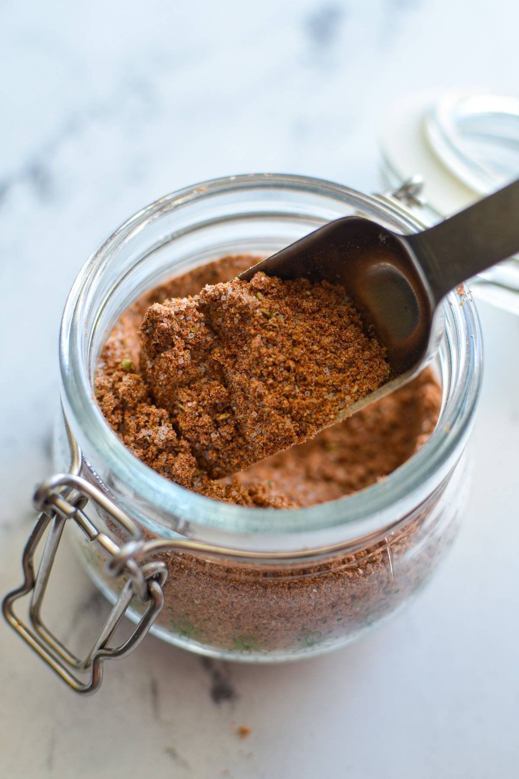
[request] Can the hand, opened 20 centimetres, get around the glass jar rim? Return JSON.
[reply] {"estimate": true}
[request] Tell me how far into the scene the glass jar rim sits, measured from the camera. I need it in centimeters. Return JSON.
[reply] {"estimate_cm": 23.1}
